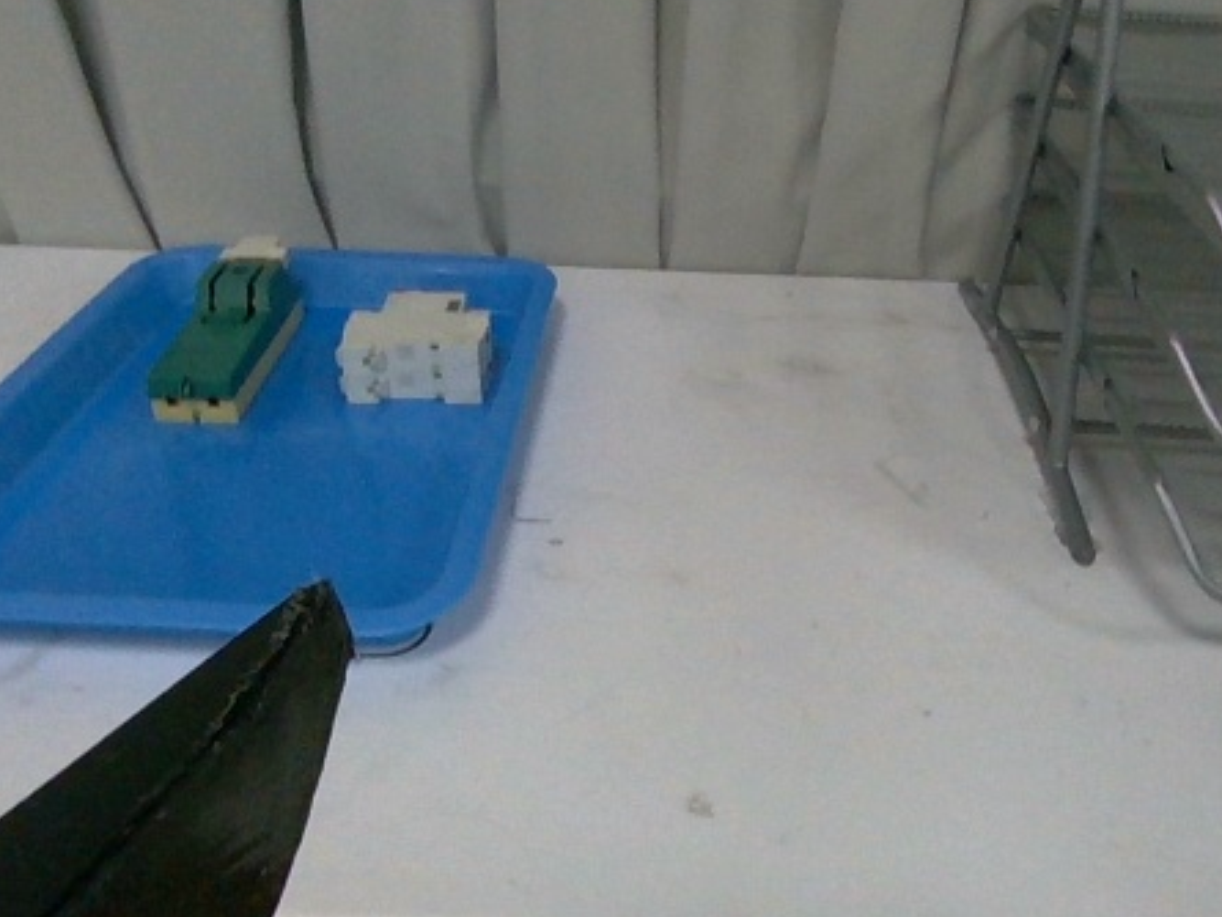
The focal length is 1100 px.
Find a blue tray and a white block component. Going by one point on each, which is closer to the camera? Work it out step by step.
Blue tray: pixel (61, 509), depth ≈ 51.4 cm
White block component: pixel (421, 350), depth ≈ 57.0 cm
Compare the depths: 51.4 < 57.0
Answer: blue tray
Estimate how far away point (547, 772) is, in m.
0.395
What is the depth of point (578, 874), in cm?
36.1
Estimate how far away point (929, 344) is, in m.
0.674
